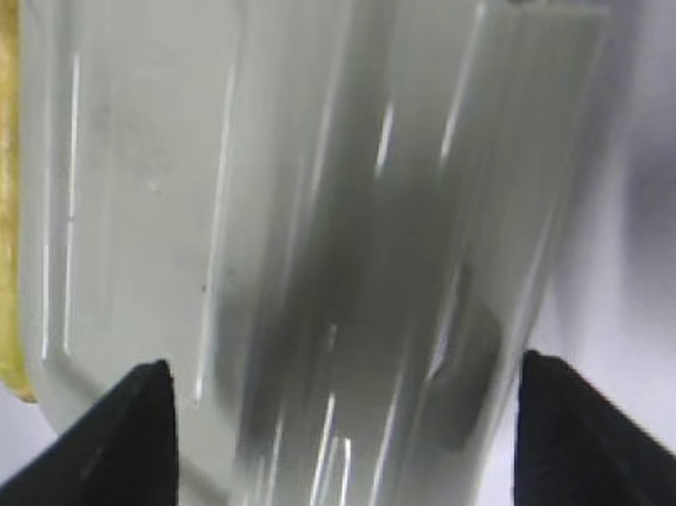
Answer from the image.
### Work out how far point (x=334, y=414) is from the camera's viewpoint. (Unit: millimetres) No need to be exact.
117

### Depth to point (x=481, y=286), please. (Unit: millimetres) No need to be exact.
110

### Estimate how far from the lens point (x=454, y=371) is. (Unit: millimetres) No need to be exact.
114

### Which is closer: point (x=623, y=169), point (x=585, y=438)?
point (x=585, y=438)

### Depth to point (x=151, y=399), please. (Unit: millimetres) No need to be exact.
103

